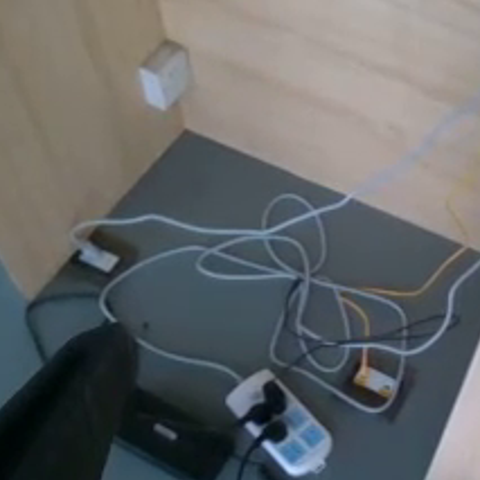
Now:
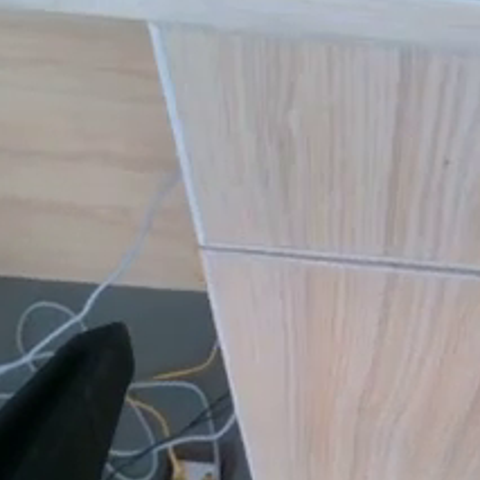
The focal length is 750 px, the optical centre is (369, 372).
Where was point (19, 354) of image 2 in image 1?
[260, 228]
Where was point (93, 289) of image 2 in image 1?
[338, 197]
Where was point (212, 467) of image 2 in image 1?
[393, 381]
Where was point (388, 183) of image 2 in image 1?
out of view
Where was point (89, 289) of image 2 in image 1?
[333, 196]
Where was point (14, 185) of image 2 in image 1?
[317, 82]
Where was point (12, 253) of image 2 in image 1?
[285, 144]
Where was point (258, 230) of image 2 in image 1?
out of view
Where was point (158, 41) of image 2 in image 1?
out of view
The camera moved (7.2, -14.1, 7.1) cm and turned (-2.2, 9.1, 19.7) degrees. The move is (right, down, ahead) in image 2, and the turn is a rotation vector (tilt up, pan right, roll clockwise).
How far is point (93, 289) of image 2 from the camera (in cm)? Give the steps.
Same point in image 1: (338, 197)
Lens distortion: small
Without the rotation = (338, 197) rotated by (2.2, -9.1, -19.7) degrees = (153, 204)
Disparity in y = 204 - 289 = -85 px
Pixels from centre = 204 - 372 = -168 px
Depth = (focal length × move down - pixels from centre × move ahead) / disparity = (750 × (-14.1) - (-168) × 7.1) / (-85) = (-10575 - (-1192.8)) / (-85) = -9382.2 / (-85) = 110.4 cm
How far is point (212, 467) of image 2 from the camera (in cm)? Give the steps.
Same point in image 1: (393, 381)
Lens distortion: small
Without the rotation = (393, 381) rotated by (2.2, -9.1, -19.7) degrees = (272, 364)
Disparity in y = 364 - 467 = -103 px
Pixels from centre = 364 - 372 = -8 px
Depth = (focal length × move down - pixels from centre × move ahead) / disparity = (750 × (-14.1) - (-8) × 7.1) / (-103) = (-10575 - (-56.8)) / (-103) = -10518.2 / (-103) = 102.1 cm
